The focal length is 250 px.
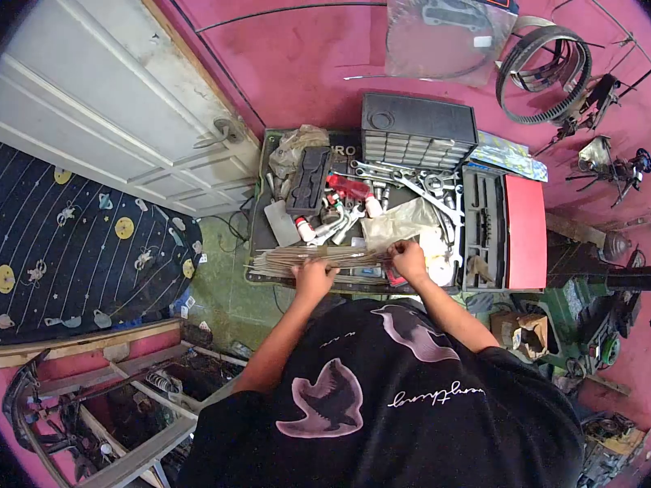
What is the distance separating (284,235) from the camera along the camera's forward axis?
730 mm

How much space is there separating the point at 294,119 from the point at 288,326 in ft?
2.172

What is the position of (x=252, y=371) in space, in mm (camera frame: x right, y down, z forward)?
(-135, 232, 405)

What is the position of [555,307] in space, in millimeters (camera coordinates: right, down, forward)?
(1172, 326, 845)

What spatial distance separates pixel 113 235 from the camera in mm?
1074

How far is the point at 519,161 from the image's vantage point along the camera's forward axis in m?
0.608

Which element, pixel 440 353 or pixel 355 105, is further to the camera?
pixel 355 105

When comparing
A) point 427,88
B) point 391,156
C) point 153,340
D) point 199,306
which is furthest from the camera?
point 199,306

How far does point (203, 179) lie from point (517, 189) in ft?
4.150

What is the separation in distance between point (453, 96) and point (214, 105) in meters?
0.645

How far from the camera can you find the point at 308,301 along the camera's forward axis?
53.2 centimetres

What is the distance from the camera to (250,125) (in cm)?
74.1

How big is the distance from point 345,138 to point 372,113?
0.518m

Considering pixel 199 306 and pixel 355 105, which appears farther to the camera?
pixel 199 306

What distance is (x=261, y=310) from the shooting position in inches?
61.25

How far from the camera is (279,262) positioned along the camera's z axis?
2.415ft

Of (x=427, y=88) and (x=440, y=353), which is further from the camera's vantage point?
(x=427, y=88)

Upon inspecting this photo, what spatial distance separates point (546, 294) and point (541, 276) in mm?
559

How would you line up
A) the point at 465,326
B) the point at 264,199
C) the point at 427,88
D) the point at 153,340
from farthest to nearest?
the point at 153,340 → the point at 264,199 → the point at 427,88 → the point at 465,326

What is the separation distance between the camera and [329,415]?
0.217 metres

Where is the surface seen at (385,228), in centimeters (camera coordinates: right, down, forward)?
(16.9, -4.3, 69.5)

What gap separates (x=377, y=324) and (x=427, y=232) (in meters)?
0.406

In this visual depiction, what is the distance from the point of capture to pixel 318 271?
0.593 meters
